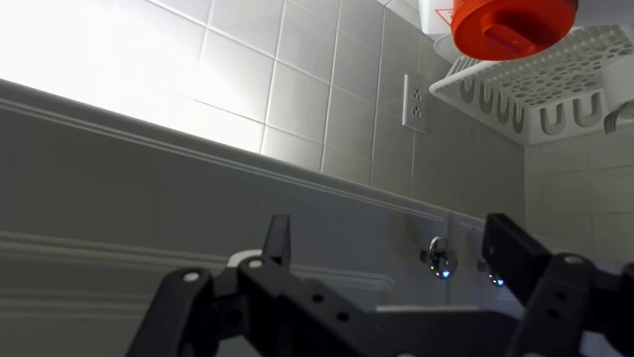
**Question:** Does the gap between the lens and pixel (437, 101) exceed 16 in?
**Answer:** yes

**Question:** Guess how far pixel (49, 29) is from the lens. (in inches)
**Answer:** It's 16.2 in away.

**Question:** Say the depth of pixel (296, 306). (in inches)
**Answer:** Around 3.5 in.

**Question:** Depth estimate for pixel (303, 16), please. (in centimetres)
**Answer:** I'd estimate 61.7 cm.

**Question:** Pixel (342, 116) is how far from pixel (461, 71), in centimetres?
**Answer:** It comes to 28.0 cm.

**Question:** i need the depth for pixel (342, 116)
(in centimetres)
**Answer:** It's about 63.9 cm away.

